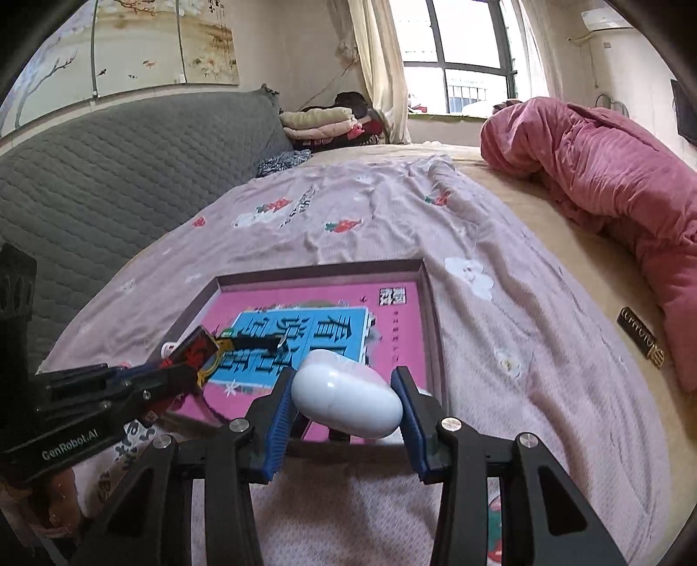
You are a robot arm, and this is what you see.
Prompt: How far away does the white earbud case at column 346, row 400 sit from the point where this was shot, in mm? Digits only.
Response: 91

Prompt: I want to know how far the point at column 299, row 445 is from the camera. [mm] Digits only.
Response: 162

Prompt: Tell me the depth offset from the point at column 563, row 372 to the point at column 502, row 156. [mm] Digits only.
Response: 531

Prompt: Estimate the real-world distance between the point at column 563, row 372 and the white earbud case at column 346, row 400. [mm] Digits only.
Response: 226

